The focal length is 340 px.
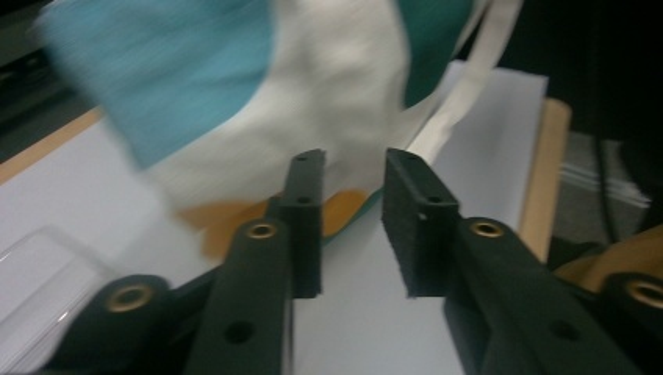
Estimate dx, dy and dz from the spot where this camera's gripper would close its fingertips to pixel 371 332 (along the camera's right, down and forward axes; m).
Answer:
(0.027, 0.121, 0.165)

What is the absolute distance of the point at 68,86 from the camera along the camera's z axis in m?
1.672

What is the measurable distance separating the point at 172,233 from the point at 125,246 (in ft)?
0.141

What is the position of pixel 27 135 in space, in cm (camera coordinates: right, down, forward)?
(-129.5, -22.5, 143.3)

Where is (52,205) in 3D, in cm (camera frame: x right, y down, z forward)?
(-29.4, 1.9, 35.4)

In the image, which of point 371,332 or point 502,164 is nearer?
point 371,332

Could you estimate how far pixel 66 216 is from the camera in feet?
1.128

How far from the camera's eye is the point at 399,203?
0.094 meters

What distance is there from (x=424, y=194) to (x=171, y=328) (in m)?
0.061

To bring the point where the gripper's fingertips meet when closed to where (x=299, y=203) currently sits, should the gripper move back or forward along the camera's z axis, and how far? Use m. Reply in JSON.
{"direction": "back", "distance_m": 0.025}

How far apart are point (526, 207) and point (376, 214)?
0.538 feet

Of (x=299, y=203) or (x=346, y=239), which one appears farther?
(x=346, y=239)

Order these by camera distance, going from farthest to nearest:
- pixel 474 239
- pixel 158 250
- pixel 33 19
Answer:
pixel 33 19
pixel 158 250
pixel 474 239

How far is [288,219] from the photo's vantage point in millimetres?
82

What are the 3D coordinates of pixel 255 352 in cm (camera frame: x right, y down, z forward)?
(-1.1, 2.3, 4.8)

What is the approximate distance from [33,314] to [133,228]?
99mm

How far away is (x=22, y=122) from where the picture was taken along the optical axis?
1489 mm

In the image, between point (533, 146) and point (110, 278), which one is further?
point (533, 146)

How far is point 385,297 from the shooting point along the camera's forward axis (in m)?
0.291

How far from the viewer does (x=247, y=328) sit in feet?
0.175

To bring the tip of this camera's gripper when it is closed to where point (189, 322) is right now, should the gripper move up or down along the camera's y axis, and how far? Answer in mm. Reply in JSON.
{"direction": "down", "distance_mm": 30}

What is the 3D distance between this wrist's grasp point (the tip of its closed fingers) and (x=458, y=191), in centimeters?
29.4

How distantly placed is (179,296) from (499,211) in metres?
0.352

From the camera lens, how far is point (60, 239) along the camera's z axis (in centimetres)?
32.5

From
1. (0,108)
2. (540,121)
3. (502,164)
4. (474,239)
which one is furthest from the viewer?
(0,108)

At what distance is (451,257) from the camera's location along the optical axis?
0.082m

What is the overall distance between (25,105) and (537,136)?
80.97 inches
